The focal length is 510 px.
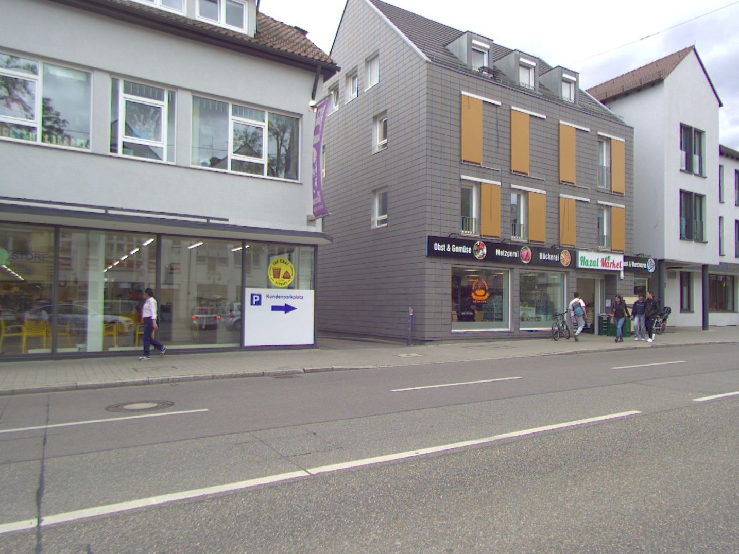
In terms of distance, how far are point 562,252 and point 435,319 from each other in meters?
6.80

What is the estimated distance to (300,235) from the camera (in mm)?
13832

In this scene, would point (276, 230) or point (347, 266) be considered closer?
point (276, 230)

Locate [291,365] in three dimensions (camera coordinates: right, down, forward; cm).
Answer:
(-164, 178, 1058)

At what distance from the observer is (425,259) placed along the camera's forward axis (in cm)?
1672

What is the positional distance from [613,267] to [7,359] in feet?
71.4

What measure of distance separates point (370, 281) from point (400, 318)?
95.4 inches

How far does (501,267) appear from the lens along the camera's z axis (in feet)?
63.0

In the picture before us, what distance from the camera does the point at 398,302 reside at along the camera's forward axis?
1763 cm

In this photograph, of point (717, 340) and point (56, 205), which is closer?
point (56, 205)

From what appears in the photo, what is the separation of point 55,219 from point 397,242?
1036 cm

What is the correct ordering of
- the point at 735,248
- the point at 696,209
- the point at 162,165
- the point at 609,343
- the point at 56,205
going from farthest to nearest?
the point at 735,248 → the point at 696,209 → the point at 609,343 → the point at 162,165 → the point at 56,205

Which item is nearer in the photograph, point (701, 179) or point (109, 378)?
point (109, 378)

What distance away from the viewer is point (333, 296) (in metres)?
21.6

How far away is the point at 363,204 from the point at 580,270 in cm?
981

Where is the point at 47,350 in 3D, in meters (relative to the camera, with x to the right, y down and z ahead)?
(-7.26, 1.58, 11.21)

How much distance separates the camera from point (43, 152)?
11184mm

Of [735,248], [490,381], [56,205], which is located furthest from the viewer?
[735,248]

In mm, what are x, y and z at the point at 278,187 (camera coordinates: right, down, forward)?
(-2550, -2417, 14229)

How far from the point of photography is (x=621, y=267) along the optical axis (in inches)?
885

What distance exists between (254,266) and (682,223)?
2146 cm

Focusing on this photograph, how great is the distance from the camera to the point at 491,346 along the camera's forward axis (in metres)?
15.2

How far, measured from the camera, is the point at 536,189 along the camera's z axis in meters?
19.6
